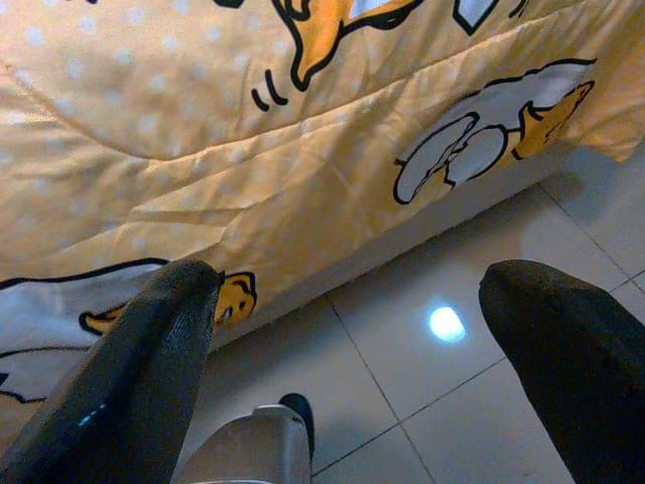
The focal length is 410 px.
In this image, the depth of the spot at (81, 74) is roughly 25.2 centimeters.
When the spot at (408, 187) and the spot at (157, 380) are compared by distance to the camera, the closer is the spot at (157, 380).
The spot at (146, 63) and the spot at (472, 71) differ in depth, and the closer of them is the spot at (146, 63).
